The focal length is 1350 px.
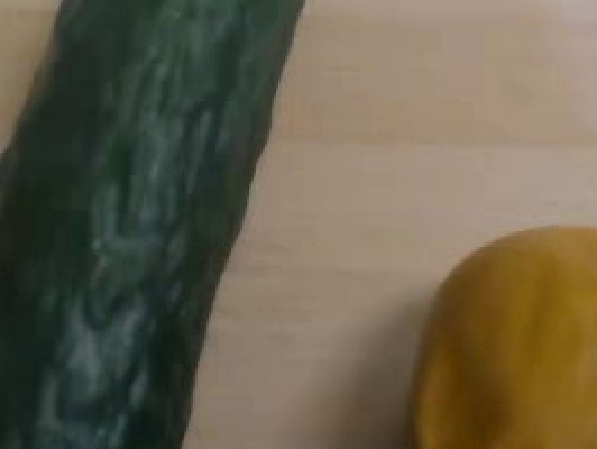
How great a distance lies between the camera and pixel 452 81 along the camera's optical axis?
25.8cm

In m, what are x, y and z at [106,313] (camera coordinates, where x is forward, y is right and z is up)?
(0.203, -0.029, -0.013)

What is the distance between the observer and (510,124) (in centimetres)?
25.5

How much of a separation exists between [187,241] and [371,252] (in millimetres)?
46

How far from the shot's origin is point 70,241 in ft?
0.676

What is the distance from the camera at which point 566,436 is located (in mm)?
180

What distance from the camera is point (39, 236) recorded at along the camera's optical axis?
208 millimetres

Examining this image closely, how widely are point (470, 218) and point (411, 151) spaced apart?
0.017 metres

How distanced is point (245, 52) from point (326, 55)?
0.039 metres

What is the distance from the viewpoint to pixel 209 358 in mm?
240

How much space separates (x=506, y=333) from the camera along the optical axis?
191 millimetres

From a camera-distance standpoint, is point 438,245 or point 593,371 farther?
point 438,245

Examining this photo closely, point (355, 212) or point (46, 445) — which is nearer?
point (46, 445)

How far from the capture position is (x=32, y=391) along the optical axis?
198 mm

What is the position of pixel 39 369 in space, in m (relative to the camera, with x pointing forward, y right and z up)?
(0.199, -0.038, -0.021)

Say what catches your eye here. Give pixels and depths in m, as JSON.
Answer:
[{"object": "cucumber", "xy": [106, 346], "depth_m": 0.201}]

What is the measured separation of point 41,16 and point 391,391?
0.099 m

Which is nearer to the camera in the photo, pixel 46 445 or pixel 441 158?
pixel 46 445
